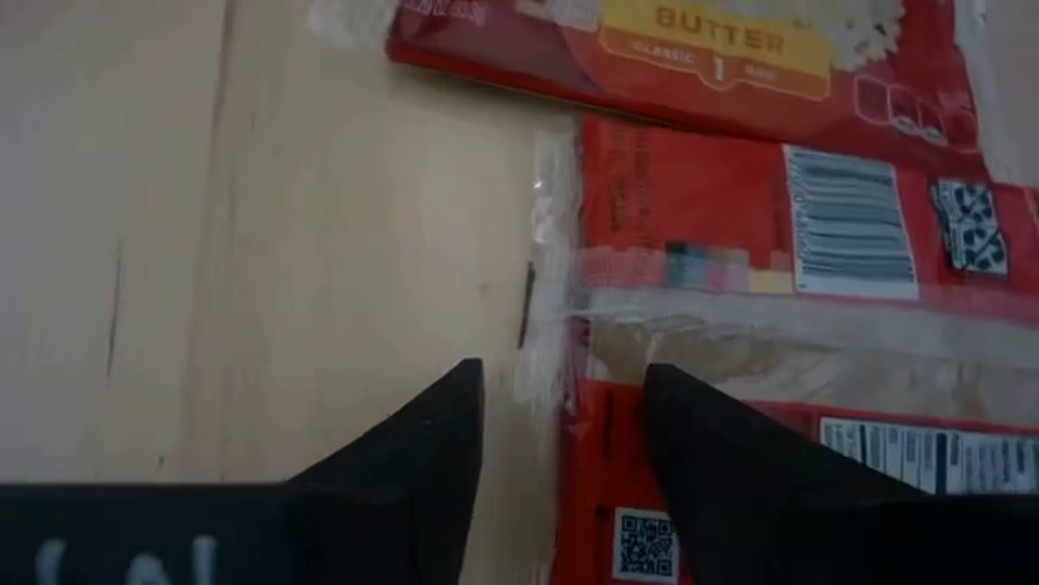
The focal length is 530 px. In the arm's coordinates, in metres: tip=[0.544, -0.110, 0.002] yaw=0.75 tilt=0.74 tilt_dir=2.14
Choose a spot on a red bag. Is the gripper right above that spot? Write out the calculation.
Red bag: at (832, 75)
Going straight down, the gripper lands at: (572, 389)
Gap right in the image ~ 0.071 m
Gap up in the image ~ 0.083 m
Image right, in the arm's axes = (cos(yaw), sin(yaw)) = (cos(0.75), sin(0.75)) = (0.732, 0.682)
Image up, in the arm's axes = (-sin(yaw), cos(yaw)) = (-0.682, 0.732)
Move = gap right * image right + gap up * image up = 0.071 * (0.732, 0.682) + 0.083 * (-0.682, 0.732) = (-0.005, 0.109) m
Target = tip + move = (0.544, -0.110) + (-0.005, 0.109) = (0.539, -0.001) m
Distance to move = sqrt((-0.005)**2 + 0.109**2) = 0.109 m
Lined up (within 0.02 m)? 0.109 >= 0.02, so no
